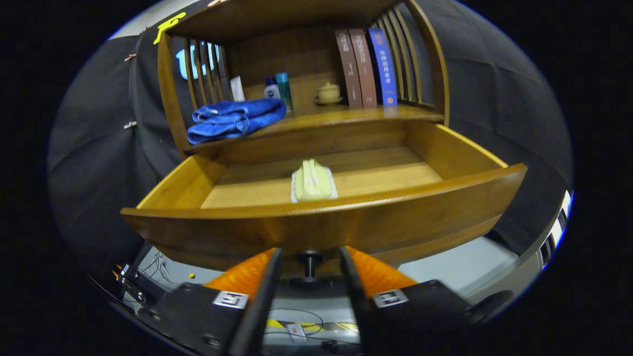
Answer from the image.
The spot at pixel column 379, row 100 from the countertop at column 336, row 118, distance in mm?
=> 203
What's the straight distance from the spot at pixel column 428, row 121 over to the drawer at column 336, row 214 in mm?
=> 324
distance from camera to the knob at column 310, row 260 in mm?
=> 131
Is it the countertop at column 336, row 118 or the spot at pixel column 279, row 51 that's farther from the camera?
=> spot at pixel column 279, row 51
